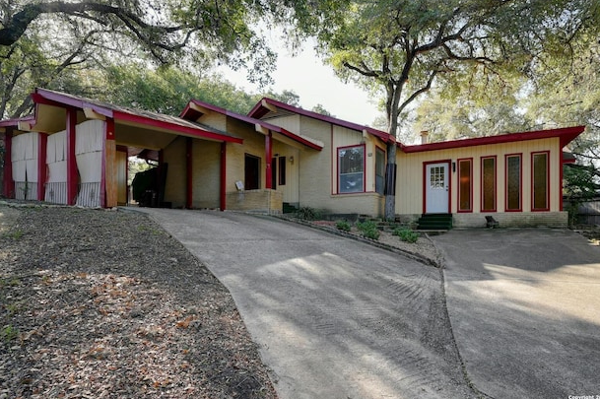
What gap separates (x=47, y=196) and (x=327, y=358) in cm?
1066

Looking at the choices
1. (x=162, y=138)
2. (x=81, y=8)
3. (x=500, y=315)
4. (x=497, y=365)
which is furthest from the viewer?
(x=162, y=138)

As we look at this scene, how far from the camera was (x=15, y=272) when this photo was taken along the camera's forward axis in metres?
3.22

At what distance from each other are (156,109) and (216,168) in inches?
387

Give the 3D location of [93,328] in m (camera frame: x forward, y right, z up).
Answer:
(2.43, -1.58, -0.99)

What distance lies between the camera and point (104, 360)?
2.11 m

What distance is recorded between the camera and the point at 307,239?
22.4 feet

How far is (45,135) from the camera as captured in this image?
32.9 ft

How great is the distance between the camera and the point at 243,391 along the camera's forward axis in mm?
2021

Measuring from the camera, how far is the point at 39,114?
30.6 feet

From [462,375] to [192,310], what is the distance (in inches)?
89.3

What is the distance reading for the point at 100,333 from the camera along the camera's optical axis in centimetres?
238

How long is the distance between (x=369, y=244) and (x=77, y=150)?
8.26 m

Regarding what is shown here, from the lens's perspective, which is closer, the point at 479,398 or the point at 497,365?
the point at 479,398

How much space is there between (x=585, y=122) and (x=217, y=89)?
22251 millimetres

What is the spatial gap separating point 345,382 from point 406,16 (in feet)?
40.4

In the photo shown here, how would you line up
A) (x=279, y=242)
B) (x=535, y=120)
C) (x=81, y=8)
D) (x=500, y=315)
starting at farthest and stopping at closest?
(x=535, y=120) > (x=81, y=8) > (x=279, y=242) > (x=500, y=315)

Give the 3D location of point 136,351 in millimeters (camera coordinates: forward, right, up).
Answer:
(2245, -1153, -1069)

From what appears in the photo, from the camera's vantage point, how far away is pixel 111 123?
26.5 ft

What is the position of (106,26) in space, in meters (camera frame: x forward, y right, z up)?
(12.43, -7.61, 6.83)

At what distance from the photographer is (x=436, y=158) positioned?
12212mm

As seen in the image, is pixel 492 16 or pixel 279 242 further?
pixel 492 16

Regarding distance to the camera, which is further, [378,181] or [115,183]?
[378,181]
